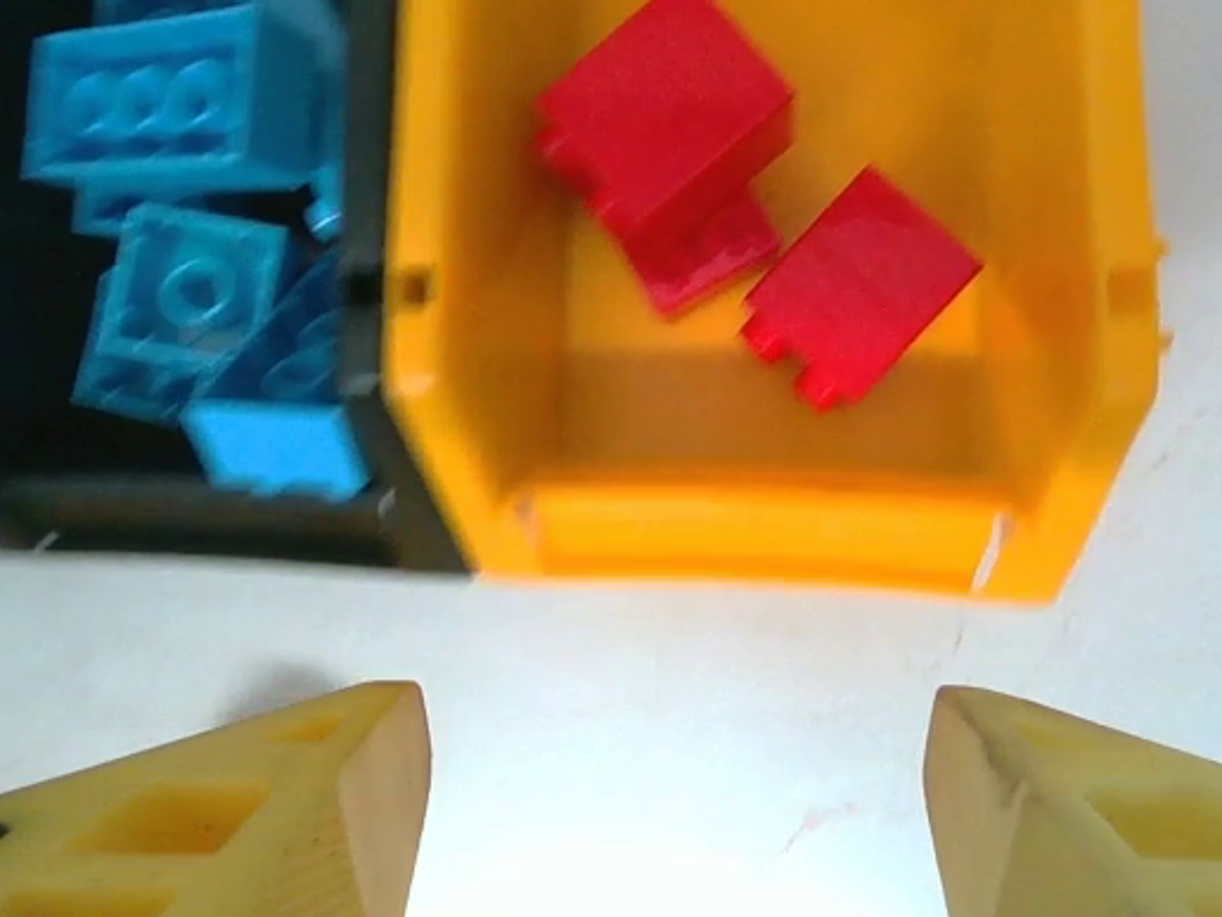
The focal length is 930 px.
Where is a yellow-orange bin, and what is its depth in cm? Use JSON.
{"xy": [718, 529], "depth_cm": 18.4}
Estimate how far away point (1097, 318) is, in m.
0.141
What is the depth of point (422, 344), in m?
0.154
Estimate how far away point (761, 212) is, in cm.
20.4
